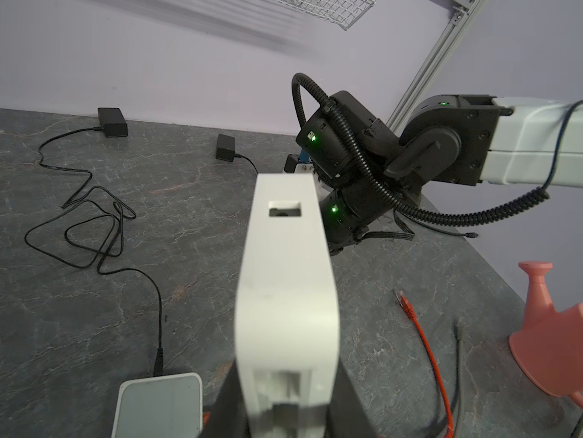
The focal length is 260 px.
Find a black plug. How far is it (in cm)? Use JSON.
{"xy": [113, 123], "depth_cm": 44.7}
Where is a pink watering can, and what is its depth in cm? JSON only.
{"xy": [575, 353], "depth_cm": 38.0}
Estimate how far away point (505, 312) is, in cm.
51.8
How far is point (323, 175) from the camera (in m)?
0.273
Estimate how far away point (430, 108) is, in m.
0.198
